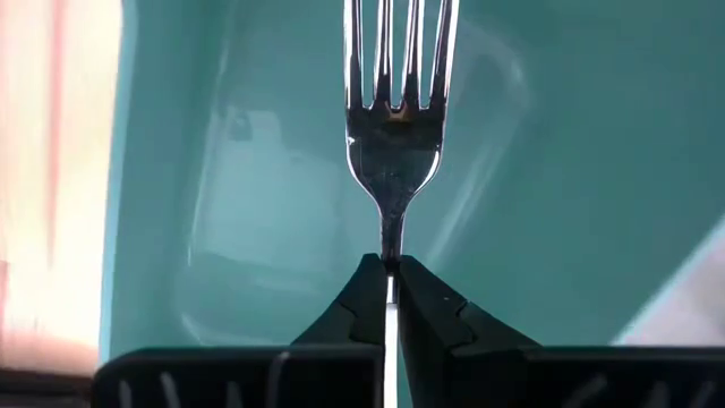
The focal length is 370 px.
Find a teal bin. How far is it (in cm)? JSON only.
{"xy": [572, 111], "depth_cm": 12.9}
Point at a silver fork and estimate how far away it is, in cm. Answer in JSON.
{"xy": [393, 132], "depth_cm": 9.3}
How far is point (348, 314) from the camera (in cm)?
6.9
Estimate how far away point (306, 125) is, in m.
0.141
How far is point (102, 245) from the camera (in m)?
0.154
